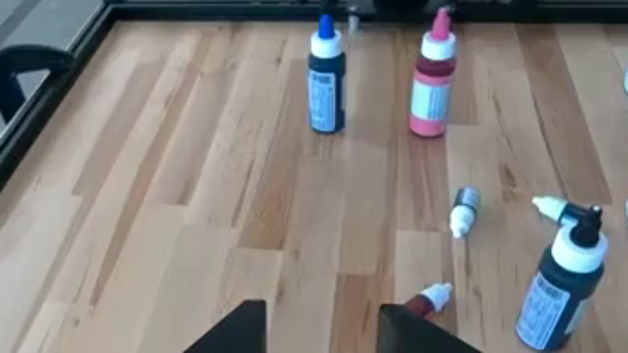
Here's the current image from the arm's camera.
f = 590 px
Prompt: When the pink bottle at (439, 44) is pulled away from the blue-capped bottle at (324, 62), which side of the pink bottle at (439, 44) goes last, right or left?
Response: left

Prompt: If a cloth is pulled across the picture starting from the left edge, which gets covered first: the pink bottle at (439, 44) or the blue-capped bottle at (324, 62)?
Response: the blue-capped bottle

